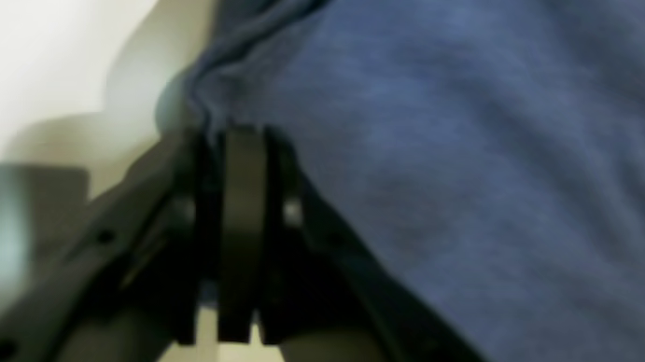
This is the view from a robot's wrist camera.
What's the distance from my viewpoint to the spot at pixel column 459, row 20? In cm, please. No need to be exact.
15 centimetres.
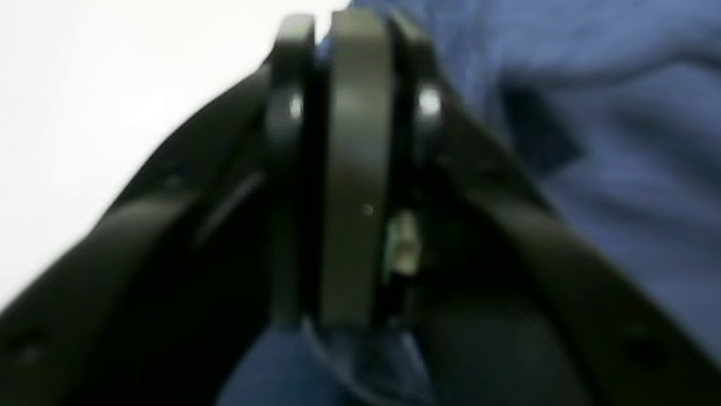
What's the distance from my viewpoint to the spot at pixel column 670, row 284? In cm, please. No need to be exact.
24 centimetres.
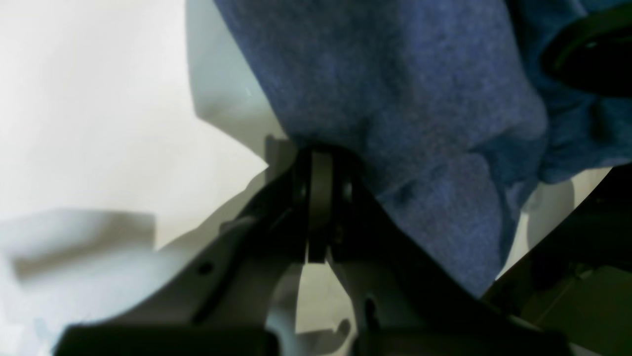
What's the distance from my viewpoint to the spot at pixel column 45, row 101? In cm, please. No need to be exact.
8 centimetres.
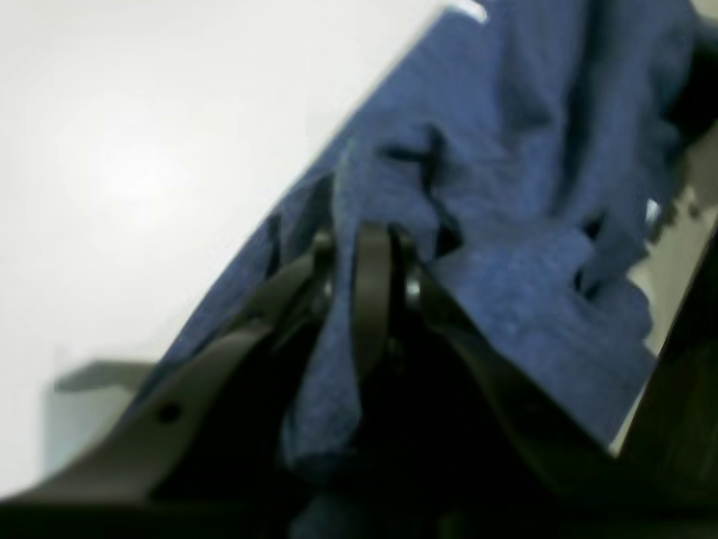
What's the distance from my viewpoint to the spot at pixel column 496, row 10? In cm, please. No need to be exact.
18 centimetres.
